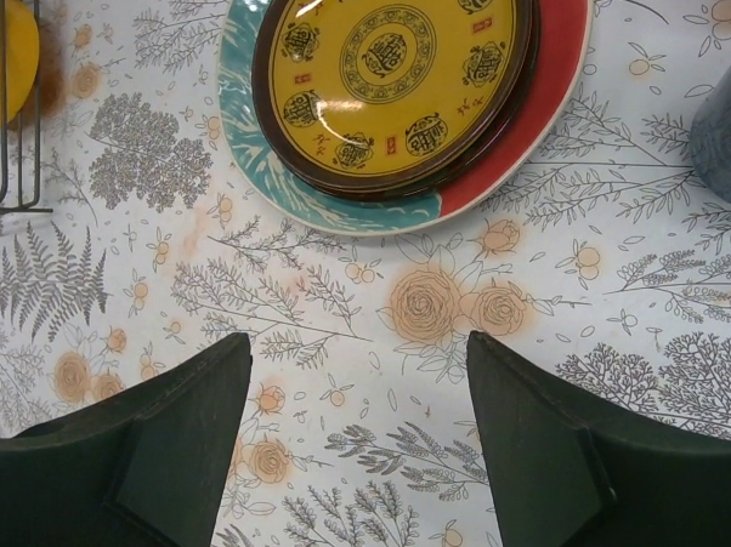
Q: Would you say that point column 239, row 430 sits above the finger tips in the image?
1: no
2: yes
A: 1: no
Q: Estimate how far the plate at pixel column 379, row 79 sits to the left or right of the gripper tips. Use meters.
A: 0.010m right
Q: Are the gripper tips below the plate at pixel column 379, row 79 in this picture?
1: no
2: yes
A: 2: yes
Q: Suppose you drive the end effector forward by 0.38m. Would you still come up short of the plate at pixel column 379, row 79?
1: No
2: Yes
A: 1: No
